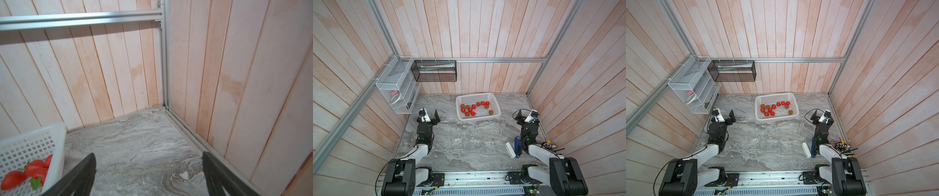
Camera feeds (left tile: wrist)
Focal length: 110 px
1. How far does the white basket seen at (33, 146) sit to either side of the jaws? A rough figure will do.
left: 35 cm
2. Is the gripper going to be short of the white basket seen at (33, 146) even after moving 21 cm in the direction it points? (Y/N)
N
